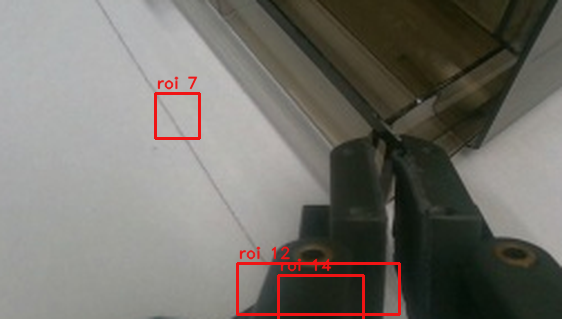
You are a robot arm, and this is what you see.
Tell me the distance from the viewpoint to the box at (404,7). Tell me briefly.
Roughly 152 mm from the viewpoint.
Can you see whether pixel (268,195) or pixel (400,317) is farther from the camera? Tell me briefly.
That's pixel (268,195).
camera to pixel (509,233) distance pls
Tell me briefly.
I'd estimate 115 mm.
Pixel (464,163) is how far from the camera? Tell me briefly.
Maybe 125 mm.
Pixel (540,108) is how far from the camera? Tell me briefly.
132 mm.
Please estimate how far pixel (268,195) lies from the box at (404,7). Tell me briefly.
Approximately 77 mm.
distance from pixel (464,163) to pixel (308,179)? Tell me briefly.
It's about 42 mm.
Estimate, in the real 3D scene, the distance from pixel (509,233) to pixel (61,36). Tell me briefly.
My estimate is 143 mm.
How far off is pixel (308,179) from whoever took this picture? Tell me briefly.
Its depth is about 127 mm.
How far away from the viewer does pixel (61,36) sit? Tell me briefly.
The depth is 158 mm.
